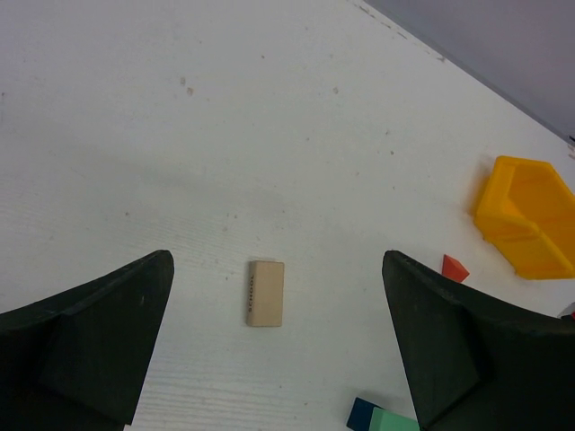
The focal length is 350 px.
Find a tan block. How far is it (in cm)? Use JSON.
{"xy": [265, 292], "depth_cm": 32.1}
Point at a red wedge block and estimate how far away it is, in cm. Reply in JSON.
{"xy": [455, 267], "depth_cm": 46.5}
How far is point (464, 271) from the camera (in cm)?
46.9
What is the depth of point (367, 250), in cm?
40.4
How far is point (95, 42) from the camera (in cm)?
30.1
